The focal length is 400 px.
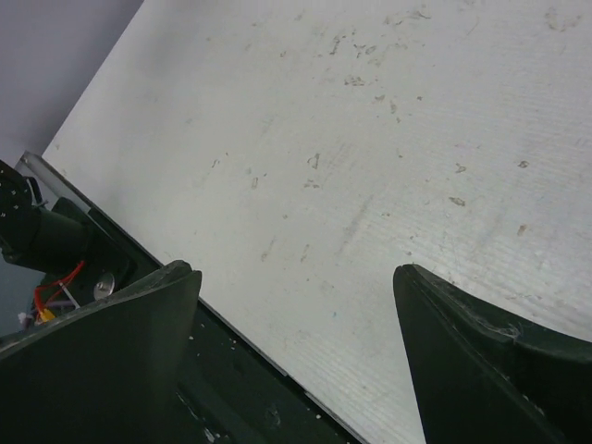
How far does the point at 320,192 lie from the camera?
1.043 feet

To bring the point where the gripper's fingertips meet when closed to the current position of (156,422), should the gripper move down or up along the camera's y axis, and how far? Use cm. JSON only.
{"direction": "down", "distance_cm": 3.9}

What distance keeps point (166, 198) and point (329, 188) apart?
19.2cm

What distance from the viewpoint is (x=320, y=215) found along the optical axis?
1.017 feet

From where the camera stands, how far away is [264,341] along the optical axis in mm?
295

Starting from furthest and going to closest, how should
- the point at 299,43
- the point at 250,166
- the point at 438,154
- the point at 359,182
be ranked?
1. the point at 299,43
2. the point at 250,166
3. the point at 359,182
4. the point at 438,154

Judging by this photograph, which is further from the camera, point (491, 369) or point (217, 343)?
point (217, 343)

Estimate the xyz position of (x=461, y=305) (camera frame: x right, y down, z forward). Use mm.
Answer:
(41, 21, 98)

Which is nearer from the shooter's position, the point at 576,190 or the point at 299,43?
the point at 576,190

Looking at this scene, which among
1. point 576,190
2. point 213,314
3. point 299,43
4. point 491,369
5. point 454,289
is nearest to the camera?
point 491,369

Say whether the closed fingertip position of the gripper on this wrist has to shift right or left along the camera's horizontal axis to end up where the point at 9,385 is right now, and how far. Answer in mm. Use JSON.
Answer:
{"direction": "left", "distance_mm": 40}

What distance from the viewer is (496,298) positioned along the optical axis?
22.6 cm

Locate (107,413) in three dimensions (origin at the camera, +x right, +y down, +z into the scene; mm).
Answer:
(-40, 41, 85)

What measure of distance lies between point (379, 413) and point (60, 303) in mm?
358

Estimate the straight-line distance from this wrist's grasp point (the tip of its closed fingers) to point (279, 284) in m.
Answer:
0.160

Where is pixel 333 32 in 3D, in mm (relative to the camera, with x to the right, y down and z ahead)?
(36, -180, 380)

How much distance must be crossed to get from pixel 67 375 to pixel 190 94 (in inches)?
17.30

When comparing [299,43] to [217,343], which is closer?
[217,343]

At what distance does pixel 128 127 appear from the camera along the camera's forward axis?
0.513 meters

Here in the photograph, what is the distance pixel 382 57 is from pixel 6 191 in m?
0.354

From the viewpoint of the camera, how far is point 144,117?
0.499 meters

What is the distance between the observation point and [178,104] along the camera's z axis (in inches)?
18.61

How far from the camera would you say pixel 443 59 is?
304 mm

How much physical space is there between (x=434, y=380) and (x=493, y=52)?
26.3 cm

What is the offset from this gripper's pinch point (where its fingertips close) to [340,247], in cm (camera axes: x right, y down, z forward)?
(3.3, 0.0, 14.1)

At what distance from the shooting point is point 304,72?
380mm

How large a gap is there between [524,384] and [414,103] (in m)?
0.270
